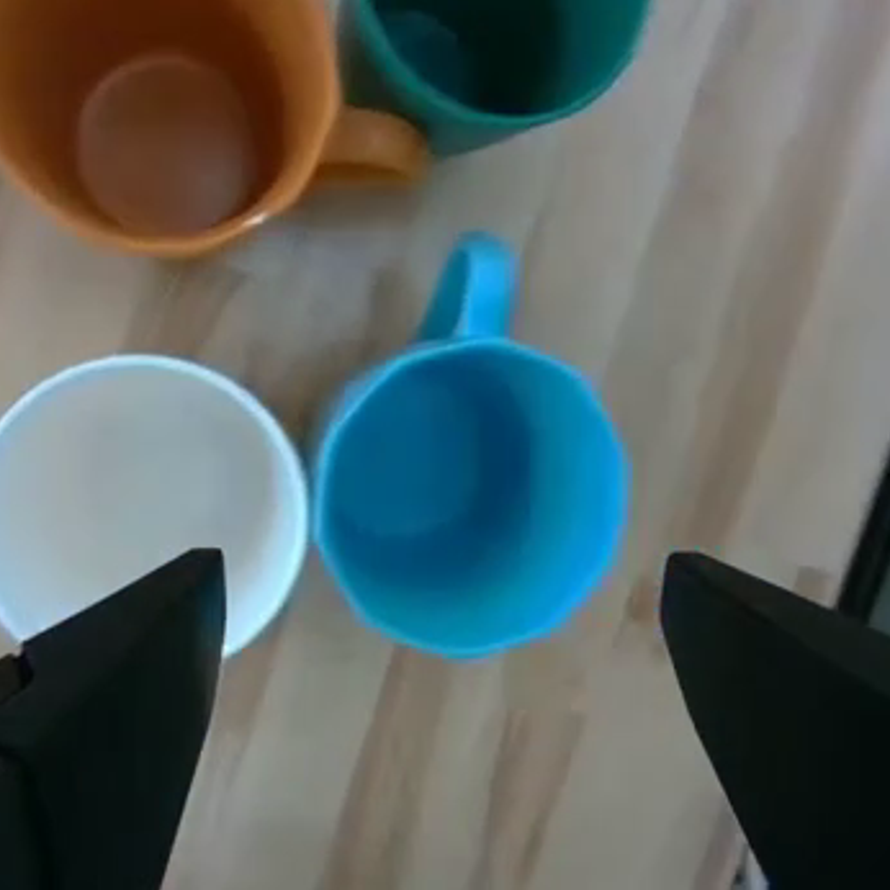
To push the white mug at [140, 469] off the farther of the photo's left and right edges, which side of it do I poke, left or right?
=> left
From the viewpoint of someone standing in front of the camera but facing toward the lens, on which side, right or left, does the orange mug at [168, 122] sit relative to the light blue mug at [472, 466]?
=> right
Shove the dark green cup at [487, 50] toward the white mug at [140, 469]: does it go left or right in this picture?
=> left
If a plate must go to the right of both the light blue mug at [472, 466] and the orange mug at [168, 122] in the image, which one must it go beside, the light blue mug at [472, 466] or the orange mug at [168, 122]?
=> the light blue mug
